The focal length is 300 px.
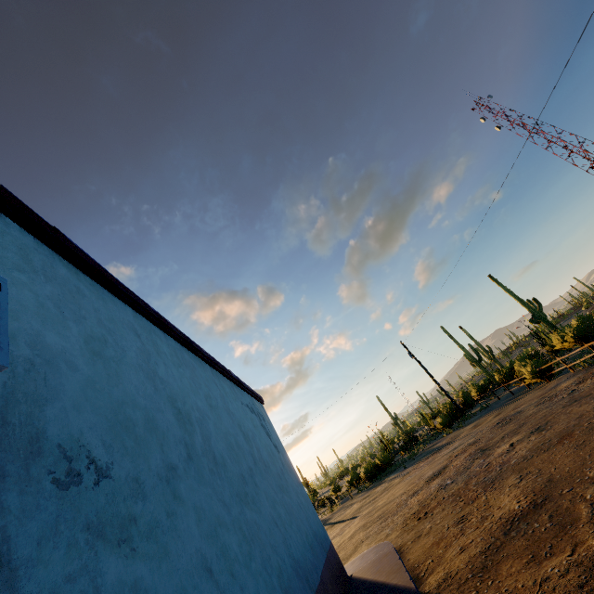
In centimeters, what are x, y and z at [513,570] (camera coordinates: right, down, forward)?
(263, 332, 360)

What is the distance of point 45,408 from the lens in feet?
5.98

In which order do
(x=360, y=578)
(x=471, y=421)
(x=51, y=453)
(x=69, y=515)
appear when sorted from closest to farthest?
1. (x=69, y=515)
2. (x=51, y=453)
3. (x=360, y=578)
4. (x=471, y=421)

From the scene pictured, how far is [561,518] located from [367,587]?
4.13m

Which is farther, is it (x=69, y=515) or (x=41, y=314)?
(x=41, y=314)

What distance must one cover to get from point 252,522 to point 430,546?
442 cm

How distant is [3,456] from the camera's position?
1.44m

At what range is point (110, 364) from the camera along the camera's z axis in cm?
276

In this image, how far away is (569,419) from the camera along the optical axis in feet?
24.5

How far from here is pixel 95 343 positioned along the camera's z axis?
2705 millimetres

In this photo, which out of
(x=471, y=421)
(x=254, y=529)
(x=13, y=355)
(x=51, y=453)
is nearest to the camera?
(x=51, y=453)

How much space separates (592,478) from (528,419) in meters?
7.49

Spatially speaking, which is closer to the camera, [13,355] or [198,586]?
[13,355]

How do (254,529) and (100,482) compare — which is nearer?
(100,482)

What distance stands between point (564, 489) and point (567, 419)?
428 centimetres

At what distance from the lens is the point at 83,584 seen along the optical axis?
1455 millimetres

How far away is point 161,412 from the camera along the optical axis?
10.3 ft

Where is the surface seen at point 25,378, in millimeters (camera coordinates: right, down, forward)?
(-1652, 494, 1808)

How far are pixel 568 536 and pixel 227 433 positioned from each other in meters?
4.56

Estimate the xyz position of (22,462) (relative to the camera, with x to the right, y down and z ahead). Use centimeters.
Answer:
(-140, 84, 151)

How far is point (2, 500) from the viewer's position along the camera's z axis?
4.37 ft

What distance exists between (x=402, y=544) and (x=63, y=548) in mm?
8140

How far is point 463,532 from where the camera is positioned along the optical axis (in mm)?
5480
